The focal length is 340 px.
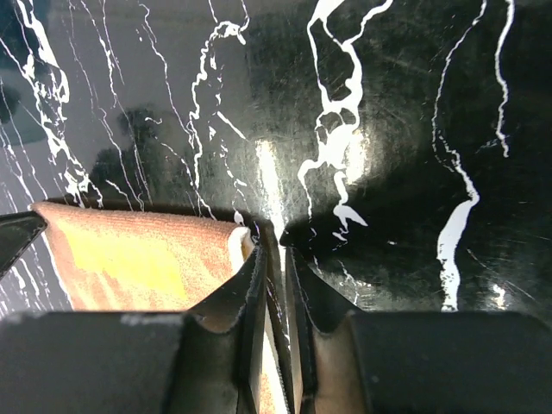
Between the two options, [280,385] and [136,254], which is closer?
[280,385]

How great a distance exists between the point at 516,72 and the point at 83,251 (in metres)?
0.287

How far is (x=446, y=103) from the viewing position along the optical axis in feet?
0.318

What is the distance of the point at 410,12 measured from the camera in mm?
94

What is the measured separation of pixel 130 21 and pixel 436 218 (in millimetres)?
157

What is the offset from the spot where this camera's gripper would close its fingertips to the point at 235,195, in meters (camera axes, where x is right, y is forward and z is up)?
(-0.019, 0.010, 0.027)

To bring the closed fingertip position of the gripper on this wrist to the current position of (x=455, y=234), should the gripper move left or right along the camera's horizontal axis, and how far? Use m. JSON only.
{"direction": "right", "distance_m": 0.059}

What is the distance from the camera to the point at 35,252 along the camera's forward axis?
0.363 metres

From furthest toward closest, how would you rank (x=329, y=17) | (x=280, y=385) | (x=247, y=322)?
(x=280, y=385), (x=329, y=17), (x=247, y=322)

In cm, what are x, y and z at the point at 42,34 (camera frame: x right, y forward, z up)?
(-14.1, 19.9, 10.5)

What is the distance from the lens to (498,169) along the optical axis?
0.314 ft

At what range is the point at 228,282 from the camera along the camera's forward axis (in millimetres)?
101

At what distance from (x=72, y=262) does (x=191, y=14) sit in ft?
0.782

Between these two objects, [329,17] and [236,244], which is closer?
[329,17]

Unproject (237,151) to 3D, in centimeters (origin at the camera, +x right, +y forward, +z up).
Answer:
(-1.8, 14.8, 2.6)

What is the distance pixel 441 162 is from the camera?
10.4 cm

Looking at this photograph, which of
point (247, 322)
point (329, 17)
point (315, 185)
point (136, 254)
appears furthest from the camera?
point (136, 254)

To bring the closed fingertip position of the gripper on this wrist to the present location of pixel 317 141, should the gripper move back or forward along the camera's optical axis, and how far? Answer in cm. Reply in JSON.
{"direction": "back", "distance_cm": 2.5}

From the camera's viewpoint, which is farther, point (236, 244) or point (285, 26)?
point (236, 244)

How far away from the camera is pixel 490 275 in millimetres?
108

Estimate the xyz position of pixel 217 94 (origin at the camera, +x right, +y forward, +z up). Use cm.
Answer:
(-2.6, 14.3, 4.9)

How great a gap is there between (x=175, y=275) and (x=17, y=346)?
17.4cm

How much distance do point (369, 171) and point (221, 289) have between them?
64 millimetres

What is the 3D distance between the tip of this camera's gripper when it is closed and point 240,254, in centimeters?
1.8

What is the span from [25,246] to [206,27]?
253 millimetres

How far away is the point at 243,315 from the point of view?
0.255 ft

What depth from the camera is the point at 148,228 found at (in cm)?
19.8
